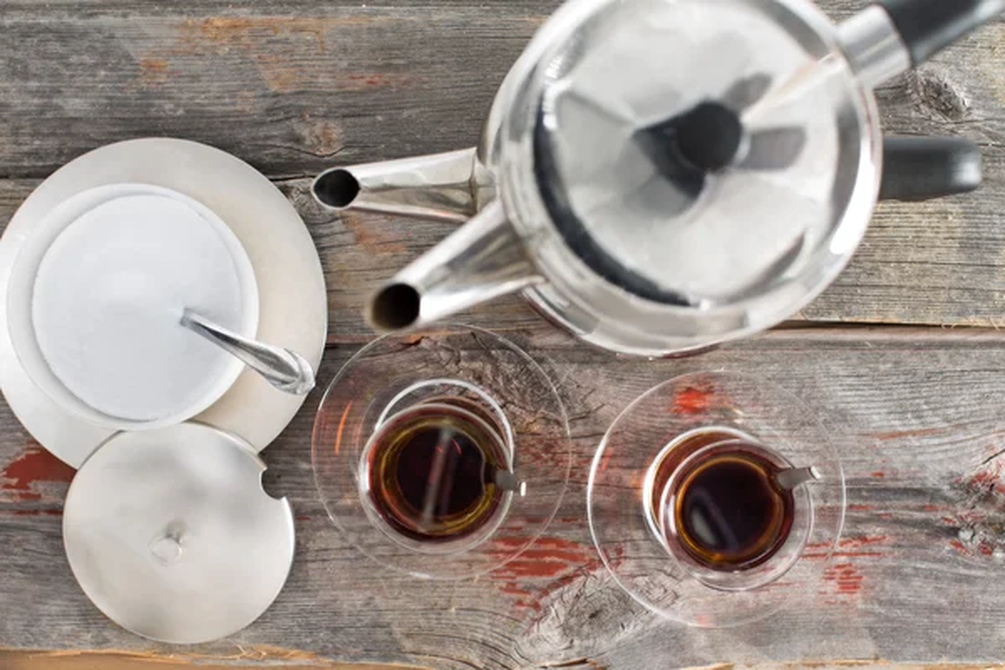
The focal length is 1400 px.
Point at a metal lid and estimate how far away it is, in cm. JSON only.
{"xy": [178, 533], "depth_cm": 61.0}
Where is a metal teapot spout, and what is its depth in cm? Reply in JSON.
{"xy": [456, 275], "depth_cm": 45.0}
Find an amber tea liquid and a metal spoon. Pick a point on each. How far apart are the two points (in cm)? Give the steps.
Amber tea liquid: pixel (436, 471), depth ≈ 59.3 cm
Metal spoon: pixel (257, 355), depth ≈ 54.9 cm
Difference across the image ≈ 8.4 cm
Depth difference = 59.3 − 54.9 = 4.4 cm
Distance = √(difference across the image² + depth difference²) = √(8.4² + 4.4²) = 9.5 cm
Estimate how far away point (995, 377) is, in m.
0.629
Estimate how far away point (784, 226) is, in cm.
45.4
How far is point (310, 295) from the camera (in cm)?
60.3
